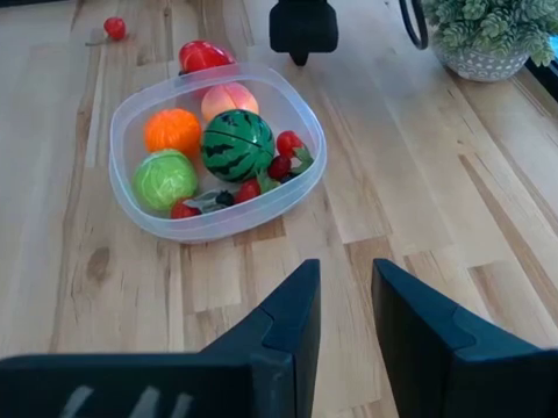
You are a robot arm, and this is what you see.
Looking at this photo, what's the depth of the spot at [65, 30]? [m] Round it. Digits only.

0.53

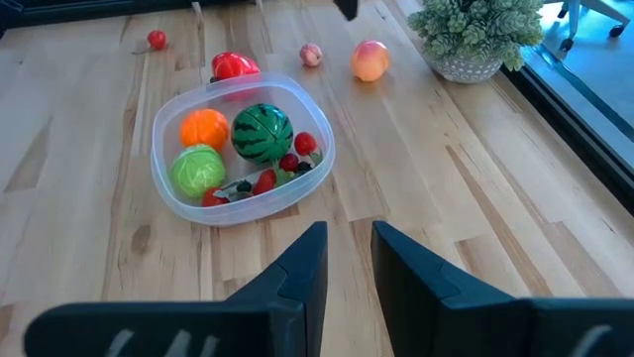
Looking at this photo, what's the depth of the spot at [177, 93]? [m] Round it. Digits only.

0.43

